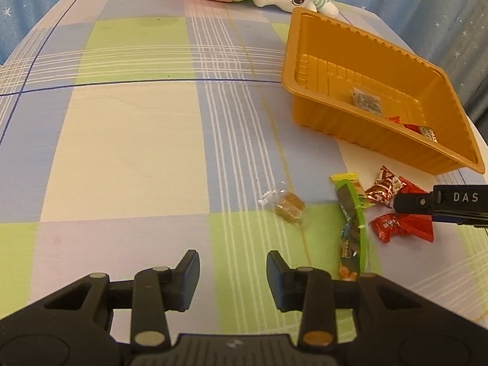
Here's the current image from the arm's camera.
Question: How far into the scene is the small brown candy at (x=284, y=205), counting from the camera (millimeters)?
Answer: 238 mm

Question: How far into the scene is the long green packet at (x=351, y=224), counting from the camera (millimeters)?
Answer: 222 mm

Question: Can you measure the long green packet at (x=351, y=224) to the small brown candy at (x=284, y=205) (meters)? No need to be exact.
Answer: 0.06 m

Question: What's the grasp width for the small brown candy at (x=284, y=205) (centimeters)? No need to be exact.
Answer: 2 cm

